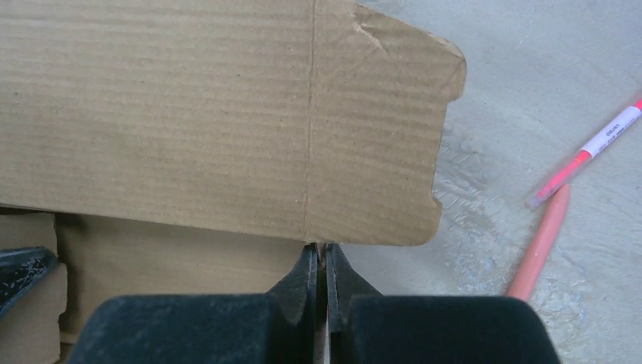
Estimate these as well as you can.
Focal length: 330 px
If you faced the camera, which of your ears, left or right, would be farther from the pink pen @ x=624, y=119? right
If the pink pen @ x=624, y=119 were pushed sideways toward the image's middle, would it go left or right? left
